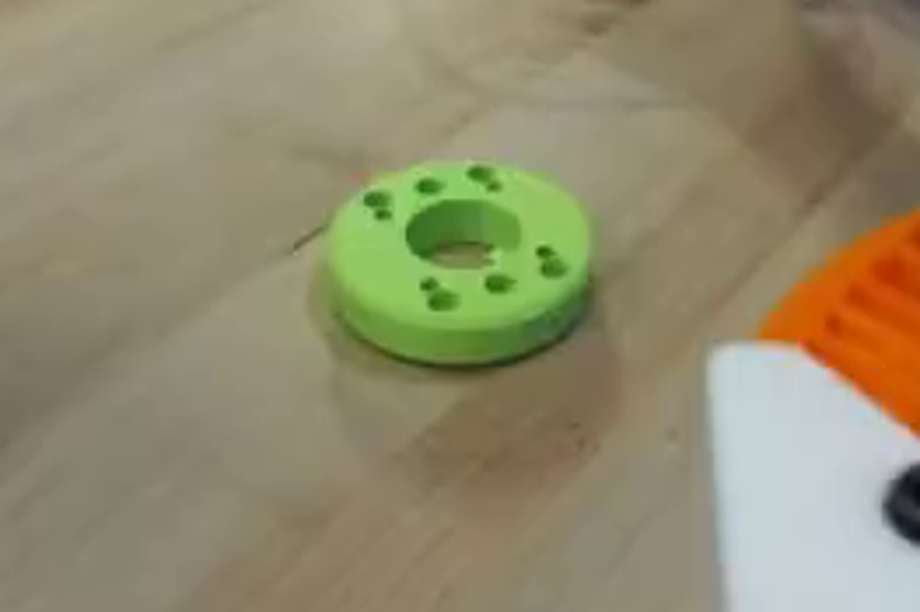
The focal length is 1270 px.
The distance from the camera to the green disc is 43.9 cm.
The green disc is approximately 8.2 cm in width.
